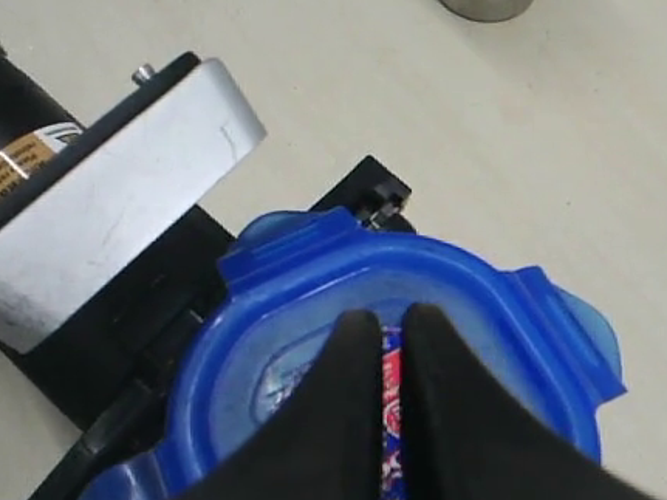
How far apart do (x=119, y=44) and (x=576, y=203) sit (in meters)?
0.268

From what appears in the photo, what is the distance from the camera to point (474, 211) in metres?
0.393

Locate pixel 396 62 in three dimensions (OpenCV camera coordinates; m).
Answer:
(0.037, -0.109, 0.436)

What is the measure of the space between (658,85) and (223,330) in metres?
0.362

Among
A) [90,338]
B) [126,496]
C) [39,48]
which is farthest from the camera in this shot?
[39,48]

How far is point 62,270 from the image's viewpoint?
17.1 cm

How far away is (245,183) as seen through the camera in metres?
0.392

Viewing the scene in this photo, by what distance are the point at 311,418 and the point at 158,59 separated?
38.0 cm

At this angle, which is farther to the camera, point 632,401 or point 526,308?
point 632,401

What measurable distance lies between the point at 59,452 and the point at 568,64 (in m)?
0.337

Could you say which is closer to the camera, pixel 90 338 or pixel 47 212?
pixel 47 212

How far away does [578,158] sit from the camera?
0.412 metres

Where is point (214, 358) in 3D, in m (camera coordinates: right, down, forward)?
(-0.026, 0.023, 0.169)

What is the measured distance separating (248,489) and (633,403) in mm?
326

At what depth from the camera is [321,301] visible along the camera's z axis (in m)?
0.176

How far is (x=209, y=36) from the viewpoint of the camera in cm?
43.8

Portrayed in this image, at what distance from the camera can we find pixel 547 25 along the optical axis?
457 millimetres

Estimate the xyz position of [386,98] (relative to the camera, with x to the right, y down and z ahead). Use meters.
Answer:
(0.030, -0.085, 0.424)

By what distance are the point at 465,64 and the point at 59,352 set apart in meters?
0.308

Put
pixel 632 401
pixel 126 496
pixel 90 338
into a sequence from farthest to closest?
pixel 632 401, pixel 90 338, pixel 126 496

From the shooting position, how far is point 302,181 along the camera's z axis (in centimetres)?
39.4

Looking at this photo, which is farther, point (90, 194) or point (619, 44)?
point (619, 44)

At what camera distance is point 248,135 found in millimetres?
188
